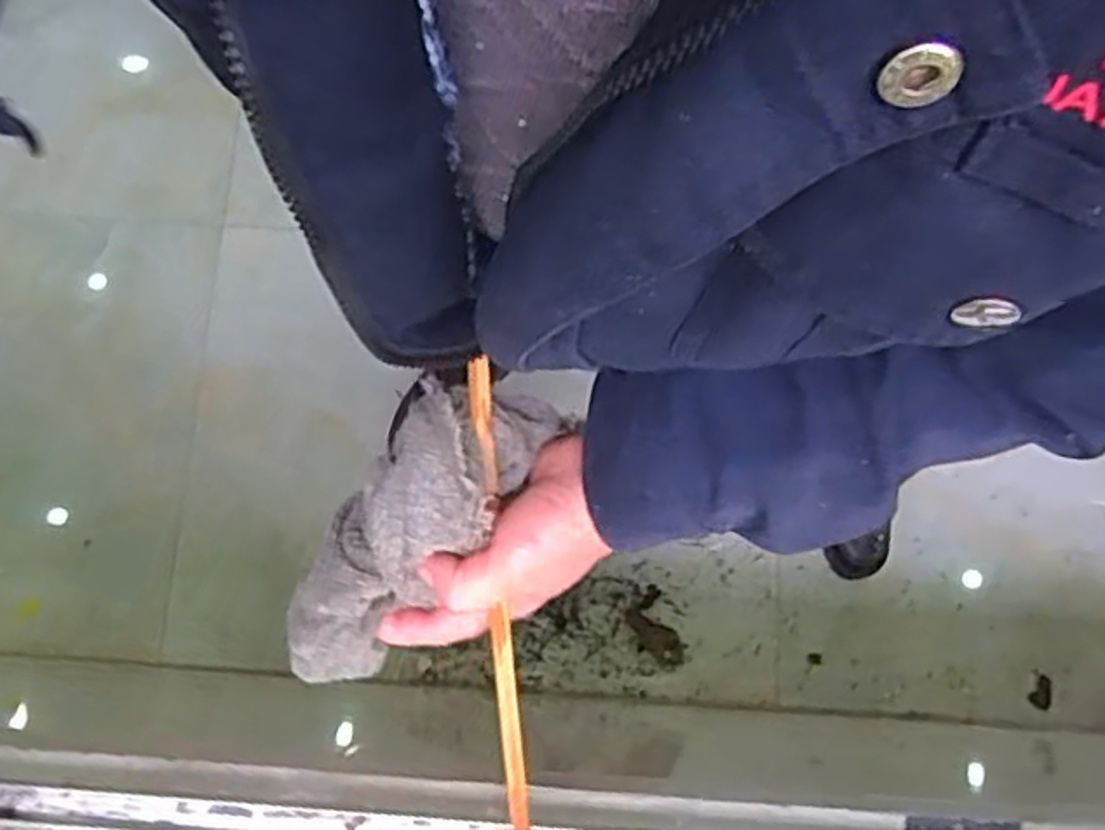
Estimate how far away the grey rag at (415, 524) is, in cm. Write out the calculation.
Opposite edges: (519, 393), (295, 676)
True span ≈ 16.8 cm
Span in pixels = sqrt((519 - 295)^2 + (676 - 393)^2) = 361 px
Focal length ≈ 970 px
Distance = focal length * true span / span in pixels = 970 * 16.8 / 361 = 45.1 cm
